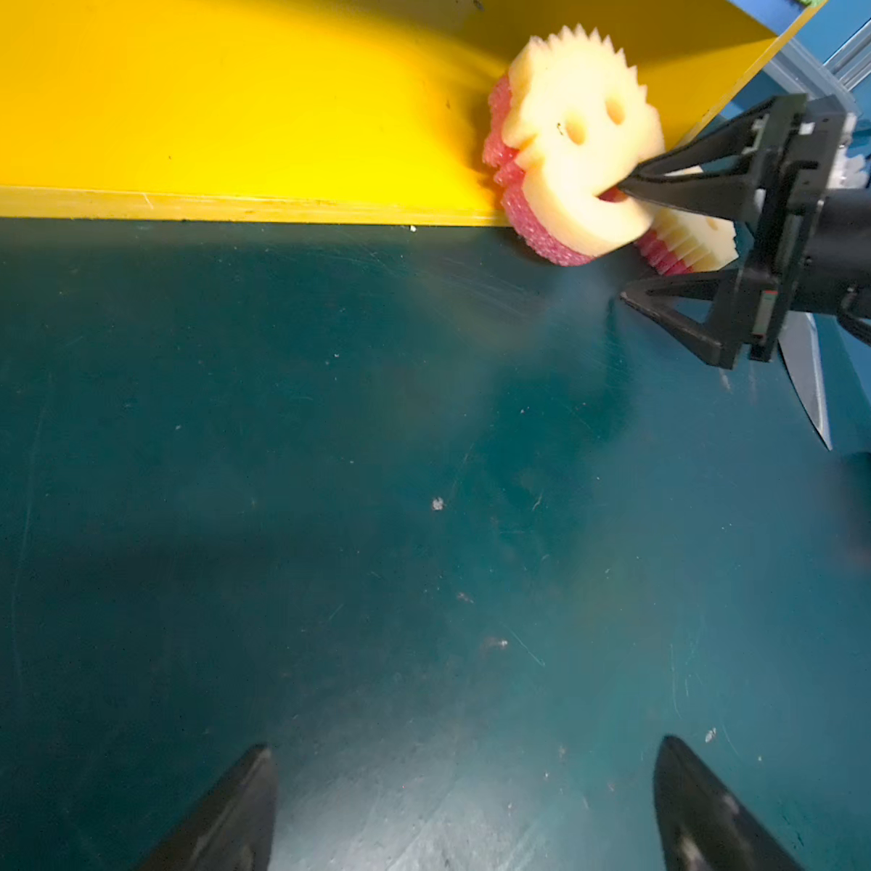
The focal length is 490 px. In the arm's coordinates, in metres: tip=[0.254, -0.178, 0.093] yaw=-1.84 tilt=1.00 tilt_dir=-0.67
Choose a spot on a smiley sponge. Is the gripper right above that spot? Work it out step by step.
Smiley sponge: at (577, 151)
Spot straight below the gripper: (326, 745)
Error right in the picture ≈ 0.086 m
Error up in the picture ≈ 0.260 m
Picture right, in the arm's axes = (cos(yaw), sin(yaw)) = (cos(-1.84), sin(-1.84)) = (-0.266, -0.964)
Picture up, in the arm's axes = (-sin(yaw), cos(yaw)) = (0.964, -0.266)
Move = error right × picture right + error up × picture up = 0.086 × (-0.266, -0.964) + 0.260 × (0.964, -0.266) = (0.228, -0.152) m
New position = tip + move = (0.254, -0.178) + (0.228, -0.152) = (0.482, -0.330) m
Length of the move = √(0.228² + (-0.152)²) = 0.274 m
Lined up (within 0.02 m)? 0.274 ≥ 0.02, so no
